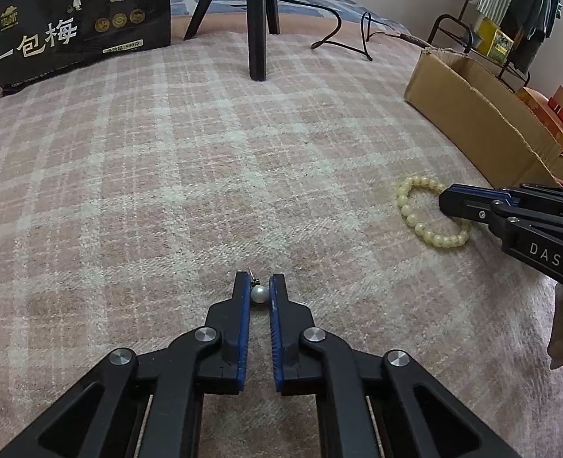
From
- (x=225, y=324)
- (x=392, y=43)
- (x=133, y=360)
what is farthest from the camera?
(x=392, y=43)

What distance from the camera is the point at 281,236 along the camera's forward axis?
13.9 centimetres

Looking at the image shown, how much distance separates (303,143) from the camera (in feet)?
0.587

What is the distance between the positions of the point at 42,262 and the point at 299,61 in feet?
0.939

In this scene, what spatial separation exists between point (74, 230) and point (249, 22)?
0.228 m

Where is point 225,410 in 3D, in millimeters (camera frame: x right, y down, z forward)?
(-21, 76, 93)

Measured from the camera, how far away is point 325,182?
0.164m

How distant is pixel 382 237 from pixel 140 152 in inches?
6.15

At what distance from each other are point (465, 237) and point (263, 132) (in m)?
0.160

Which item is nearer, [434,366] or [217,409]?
[217,409]

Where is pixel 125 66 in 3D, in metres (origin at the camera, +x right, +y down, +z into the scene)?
(-0.153, -0.160, 0.203)

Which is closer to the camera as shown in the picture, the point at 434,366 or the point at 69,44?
the point at 434,366

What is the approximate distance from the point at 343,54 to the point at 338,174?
0.711 feet

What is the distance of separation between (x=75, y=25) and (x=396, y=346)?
1.240 feet

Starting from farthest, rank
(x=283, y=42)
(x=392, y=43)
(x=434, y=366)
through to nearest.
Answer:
(x=392, y=43)
(x=283, y=42)
(x=434, y=366)

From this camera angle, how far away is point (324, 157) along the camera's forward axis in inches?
6.91

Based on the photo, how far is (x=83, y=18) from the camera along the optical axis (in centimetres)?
15.8

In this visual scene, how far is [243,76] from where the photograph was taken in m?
0.216

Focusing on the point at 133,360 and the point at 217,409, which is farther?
the point at 217,409

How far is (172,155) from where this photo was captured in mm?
154

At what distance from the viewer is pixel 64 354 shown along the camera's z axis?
0.085 m

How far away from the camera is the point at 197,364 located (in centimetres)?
6.9

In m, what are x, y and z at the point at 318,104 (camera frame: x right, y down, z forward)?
(0.032, -0.102, 0.208)
